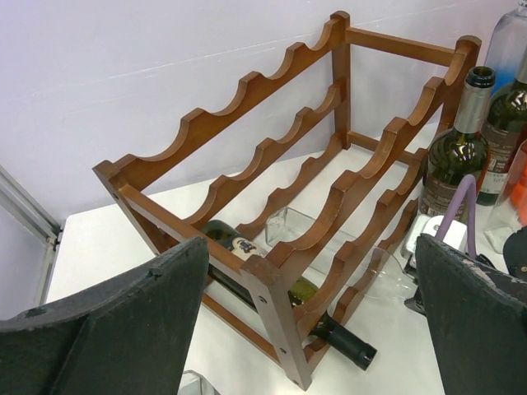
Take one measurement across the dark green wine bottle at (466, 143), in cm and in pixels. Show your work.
True size ≈ 6.0 cm
Edges: (439, 135), (487, 150)
Apparent size = sqrt((487 - 439)^2 + (150 - 135)^2) = 50 px
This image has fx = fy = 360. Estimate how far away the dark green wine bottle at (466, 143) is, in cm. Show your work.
Distance from the camera = focal length * true size / apparent size = 360 * 6.0 / 50 = 43.2 cm
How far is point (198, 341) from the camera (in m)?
0.491
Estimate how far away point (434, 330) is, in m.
0.126
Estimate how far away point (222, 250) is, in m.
0.284
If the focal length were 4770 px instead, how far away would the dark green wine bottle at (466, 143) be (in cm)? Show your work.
Distance from the camera = focal length * true size / apparent size = 4770 * 6.0 / 50 = 572.4 cm
